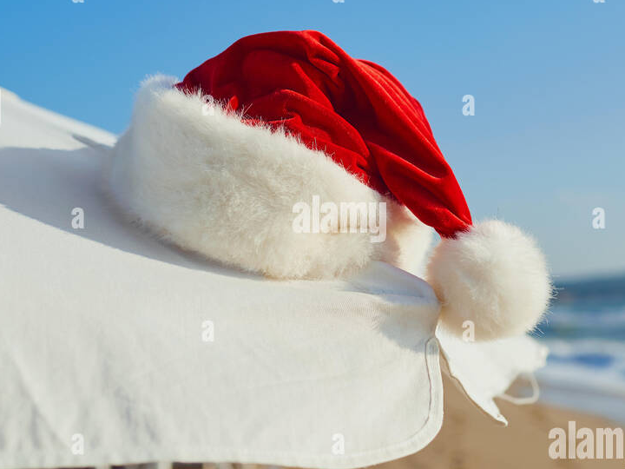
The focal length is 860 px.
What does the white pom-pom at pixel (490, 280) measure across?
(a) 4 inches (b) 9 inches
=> a
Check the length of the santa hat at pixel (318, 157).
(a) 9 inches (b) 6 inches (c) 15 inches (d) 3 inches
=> c
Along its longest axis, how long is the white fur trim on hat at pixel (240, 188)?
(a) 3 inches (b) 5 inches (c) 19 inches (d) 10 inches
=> d
